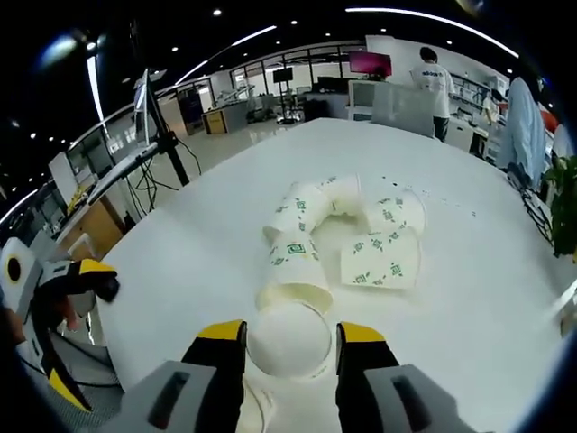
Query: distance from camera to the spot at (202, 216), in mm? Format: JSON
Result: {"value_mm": 362}
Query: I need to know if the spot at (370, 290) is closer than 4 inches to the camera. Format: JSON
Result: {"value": false}
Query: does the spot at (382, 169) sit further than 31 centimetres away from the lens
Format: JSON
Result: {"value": true}
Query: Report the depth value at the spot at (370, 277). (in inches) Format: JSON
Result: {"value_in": 7.0}
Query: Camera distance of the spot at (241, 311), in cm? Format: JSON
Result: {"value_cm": 20.8}
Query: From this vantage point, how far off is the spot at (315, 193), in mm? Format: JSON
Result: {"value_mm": 251}
